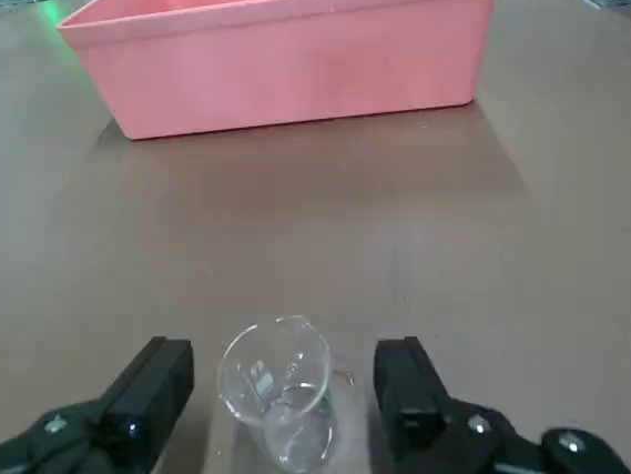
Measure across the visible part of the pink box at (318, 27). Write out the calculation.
True span ≈ 30.1 cm
Endpoints: (77, 53), (492, 9)
Span in pixels = √((492 - 77)² + (53 - 9)²) = 417 px
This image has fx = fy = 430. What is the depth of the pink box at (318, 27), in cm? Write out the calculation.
Distance from the camera = focal length · true span / span in pixels = 430 · 30.1 / 417 = 31.0 cm
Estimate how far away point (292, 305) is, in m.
0.22
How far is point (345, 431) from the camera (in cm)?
17.1
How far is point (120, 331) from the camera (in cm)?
22.2
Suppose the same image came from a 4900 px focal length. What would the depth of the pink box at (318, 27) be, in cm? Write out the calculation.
Distance from the camera = focal length · true span / span in pixels = 4900 · 30.1 / 417 = 353.7 cm
